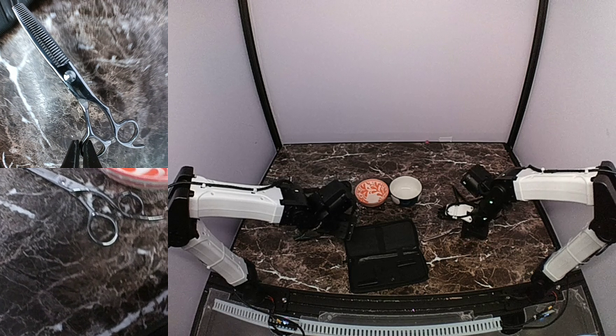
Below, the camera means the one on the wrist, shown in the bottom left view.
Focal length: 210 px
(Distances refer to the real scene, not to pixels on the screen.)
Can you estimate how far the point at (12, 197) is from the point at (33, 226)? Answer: 4.4 centimetres.
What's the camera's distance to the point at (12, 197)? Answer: 20.5 centimetres.
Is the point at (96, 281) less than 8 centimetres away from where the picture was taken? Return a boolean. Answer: False
